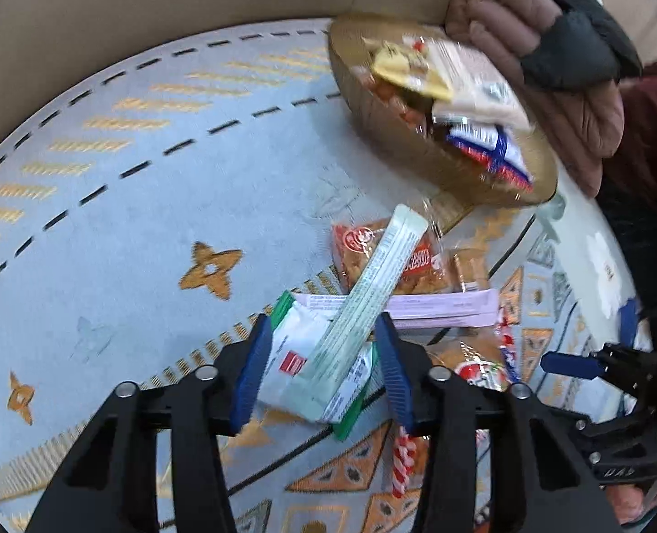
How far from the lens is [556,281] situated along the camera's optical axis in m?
0.248

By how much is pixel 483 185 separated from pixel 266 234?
15.0 centimetres

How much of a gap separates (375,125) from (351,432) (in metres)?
0.204

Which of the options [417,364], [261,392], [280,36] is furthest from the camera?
[280,36]

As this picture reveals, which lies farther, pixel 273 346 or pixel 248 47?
pixel 248 47

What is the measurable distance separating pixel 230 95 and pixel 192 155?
0.075 metres

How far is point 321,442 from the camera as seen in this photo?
0.486 feet

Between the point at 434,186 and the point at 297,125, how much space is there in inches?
5.11

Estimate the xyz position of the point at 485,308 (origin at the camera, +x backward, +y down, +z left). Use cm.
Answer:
(-15.4, 2.7, -9.7)

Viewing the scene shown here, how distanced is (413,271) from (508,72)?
20.34 inches

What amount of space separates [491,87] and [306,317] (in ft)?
0.860

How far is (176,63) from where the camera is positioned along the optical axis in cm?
19.1

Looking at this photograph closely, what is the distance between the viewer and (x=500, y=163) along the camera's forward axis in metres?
0.188

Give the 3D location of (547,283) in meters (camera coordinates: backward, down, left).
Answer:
(-0.242, 0.022, -0.244)

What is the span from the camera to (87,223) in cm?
14.3

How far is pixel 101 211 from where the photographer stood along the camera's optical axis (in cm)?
14.8

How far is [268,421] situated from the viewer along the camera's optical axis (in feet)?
0.473

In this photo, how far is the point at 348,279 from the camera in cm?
17.2

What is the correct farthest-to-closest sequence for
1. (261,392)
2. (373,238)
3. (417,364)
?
(373,238)
(261,392)
(417,364)

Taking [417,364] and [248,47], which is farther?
[248,47]

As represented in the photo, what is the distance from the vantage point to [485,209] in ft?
0.784

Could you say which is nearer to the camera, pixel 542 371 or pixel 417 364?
pixel 417 364

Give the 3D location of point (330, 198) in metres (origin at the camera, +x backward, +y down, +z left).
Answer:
(-0.198, -0.048, -0.002)
